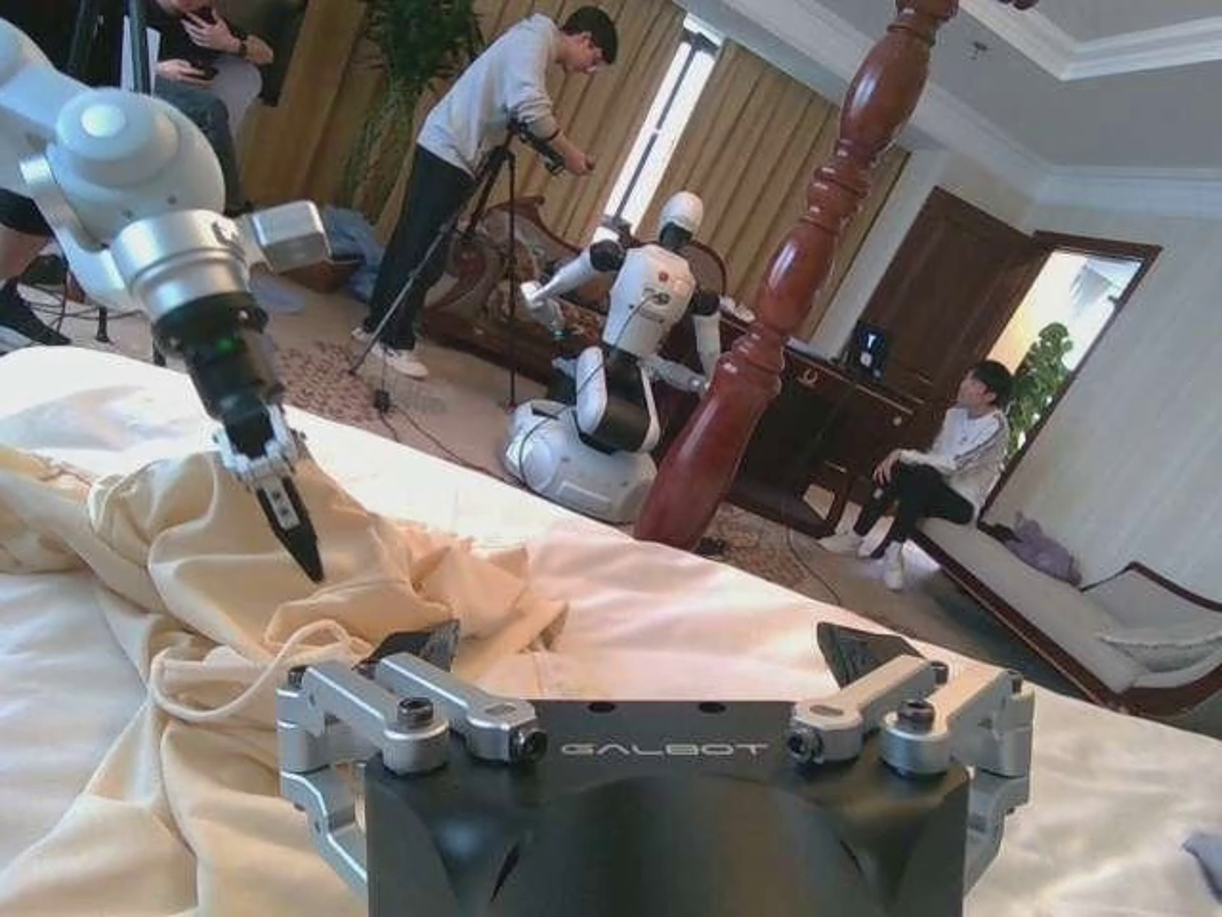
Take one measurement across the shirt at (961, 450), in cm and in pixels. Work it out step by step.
Physical size ≈ 40.4 cm
Edge pixels: (944, 475), (989, 411)
Size in the image = sqrt((989 - 944)^2 + (475 - 411)^2) = 78 px
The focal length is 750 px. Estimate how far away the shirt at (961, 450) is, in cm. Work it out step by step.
Depth = focal length * physical size / size in the image = 750 * 40.4 / 78 = 388.5 cm
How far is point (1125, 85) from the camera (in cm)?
332.2
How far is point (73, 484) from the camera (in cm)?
45.3
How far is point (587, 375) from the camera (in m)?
2.632
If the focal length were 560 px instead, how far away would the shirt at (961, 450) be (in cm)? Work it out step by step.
Depth = focal length * physical size / size in the image = 560 * 40.4 / 78 = 290.1 cm
